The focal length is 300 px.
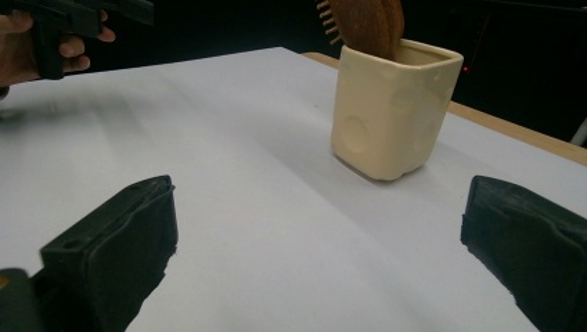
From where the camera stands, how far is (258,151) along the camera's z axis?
31.9 centimetres

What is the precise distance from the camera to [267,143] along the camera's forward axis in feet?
1.10

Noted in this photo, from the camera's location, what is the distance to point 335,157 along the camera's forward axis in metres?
0.31

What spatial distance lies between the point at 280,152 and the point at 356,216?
0.11 metres

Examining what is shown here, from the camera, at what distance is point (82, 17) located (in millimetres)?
260

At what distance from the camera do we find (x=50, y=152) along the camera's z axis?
11.93 inches

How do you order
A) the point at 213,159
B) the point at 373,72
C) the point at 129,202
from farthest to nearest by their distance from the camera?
the point at 213,159 > the point at 373,72 > the point at 129,202

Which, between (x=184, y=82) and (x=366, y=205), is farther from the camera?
(x=184, y=82)

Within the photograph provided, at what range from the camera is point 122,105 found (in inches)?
15.72

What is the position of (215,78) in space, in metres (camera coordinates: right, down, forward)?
(-0.129, -0.145, 0.498)

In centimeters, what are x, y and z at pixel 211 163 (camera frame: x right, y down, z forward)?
(-8.1, -0.2, 29.7)

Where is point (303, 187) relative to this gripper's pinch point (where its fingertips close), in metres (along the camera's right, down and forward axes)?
(0.001, 0.013, 0.159)

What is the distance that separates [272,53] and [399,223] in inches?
19.91

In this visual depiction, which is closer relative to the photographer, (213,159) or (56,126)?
(213,159)

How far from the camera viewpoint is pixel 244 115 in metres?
0.39

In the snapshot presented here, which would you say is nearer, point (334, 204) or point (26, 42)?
point (334, 204)

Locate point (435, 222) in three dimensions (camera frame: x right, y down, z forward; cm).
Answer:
(11.4, 4.5, 23.9)

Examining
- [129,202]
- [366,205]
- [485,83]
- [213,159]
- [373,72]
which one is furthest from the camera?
[485,83]

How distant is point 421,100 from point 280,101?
0.769 feet

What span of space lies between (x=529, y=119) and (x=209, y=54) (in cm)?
146.4

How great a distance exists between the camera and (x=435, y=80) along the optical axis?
22.9 cm

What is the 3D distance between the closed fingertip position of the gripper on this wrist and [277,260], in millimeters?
111

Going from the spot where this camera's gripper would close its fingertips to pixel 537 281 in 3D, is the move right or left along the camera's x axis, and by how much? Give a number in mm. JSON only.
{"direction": "right", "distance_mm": 46}

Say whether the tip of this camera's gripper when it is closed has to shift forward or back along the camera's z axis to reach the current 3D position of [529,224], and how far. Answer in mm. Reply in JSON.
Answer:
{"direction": "back", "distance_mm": 44}

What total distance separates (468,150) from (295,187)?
210 mm

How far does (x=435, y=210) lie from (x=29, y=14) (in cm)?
40.8

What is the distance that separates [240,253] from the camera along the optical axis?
209 mm
